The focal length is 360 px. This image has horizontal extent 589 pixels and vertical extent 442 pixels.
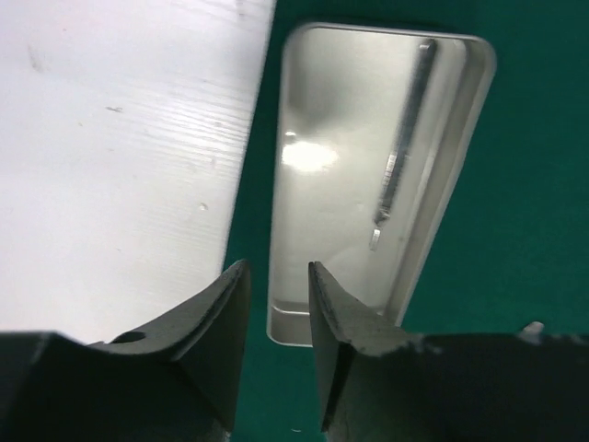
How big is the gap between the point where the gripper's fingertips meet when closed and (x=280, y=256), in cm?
9.9

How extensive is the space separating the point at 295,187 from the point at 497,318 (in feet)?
0.63

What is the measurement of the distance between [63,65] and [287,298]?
197 millimetres

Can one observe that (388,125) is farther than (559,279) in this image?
No

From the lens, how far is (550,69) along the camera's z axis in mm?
176

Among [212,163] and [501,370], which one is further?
[212,163]

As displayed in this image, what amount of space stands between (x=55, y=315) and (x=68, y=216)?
0.347ft

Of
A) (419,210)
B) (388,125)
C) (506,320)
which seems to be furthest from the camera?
(506,320)

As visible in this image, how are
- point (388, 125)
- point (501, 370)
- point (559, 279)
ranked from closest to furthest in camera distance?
point (501, 370) < point (388, 125) < point (559, 279)

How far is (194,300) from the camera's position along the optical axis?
9.9 cm

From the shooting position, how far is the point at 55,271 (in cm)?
26.2

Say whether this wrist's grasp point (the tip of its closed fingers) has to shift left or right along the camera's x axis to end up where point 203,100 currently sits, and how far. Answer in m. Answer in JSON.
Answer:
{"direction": "left", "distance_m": 0.042}

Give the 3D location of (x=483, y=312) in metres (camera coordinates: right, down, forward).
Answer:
(0.146, 0.067, 0.274)

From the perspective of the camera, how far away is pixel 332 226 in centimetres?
23.2

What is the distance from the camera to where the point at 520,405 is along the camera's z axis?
0.03 metres

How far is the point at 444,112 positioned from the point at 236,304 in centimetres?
15.1

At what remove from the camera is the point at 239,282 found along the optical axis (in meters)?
0.12

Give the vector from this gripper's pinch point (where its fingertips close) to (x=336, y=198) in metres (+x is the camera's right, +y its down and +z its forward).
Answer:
(0.032, -0.033, 0.071)

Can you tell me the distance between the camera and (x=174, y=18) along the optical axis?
0.17 meters

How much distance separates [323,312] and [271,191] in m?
0.14

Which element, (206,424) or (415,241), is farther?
(415,241)

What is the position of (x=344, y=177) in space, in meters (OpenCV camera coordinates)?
(0.030, -0.028, 0.212)

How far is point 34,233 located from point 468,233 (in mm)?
289

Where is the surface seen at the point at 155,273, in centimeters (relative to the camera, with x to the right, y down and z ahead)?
(-9.9, 3.4, 26.0)

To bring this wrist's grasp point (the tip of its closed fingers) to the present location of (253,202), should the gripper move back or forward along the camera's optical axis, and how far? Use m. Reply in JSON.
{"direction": "forward", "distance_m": 0.074}

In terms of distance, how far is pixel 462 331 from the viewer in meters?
0.29

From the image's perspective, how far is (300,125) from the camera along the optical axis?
19.5 cm
